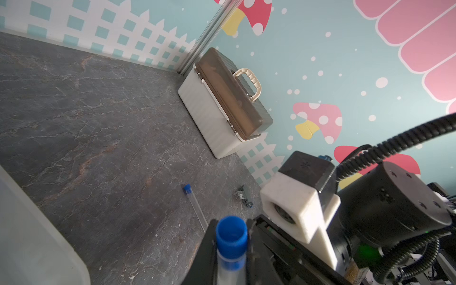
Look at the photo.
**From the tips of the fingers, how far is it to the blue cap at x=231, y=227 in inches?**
About 0.8 inches from the blue cap at x=231, y=227.

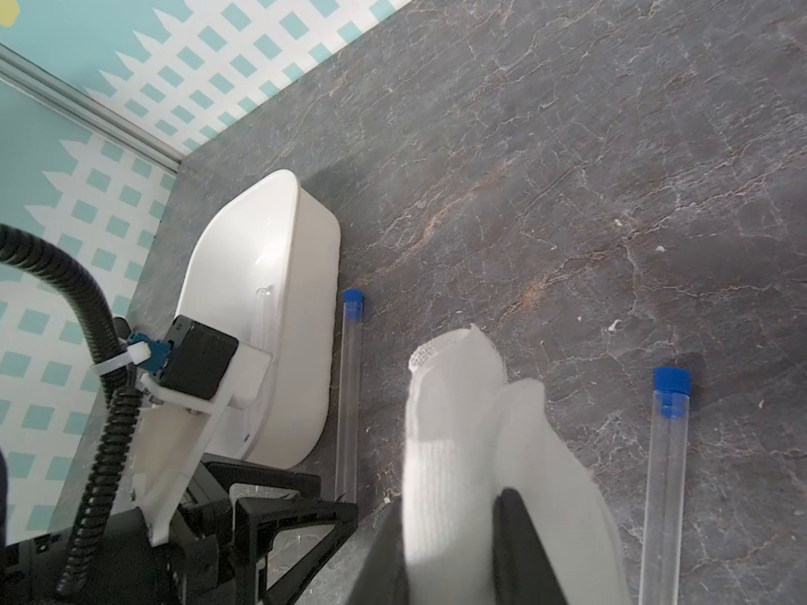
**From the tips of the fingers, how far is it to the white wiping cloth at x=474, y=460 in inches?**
About 1.0 inches from the white wiping cloth.

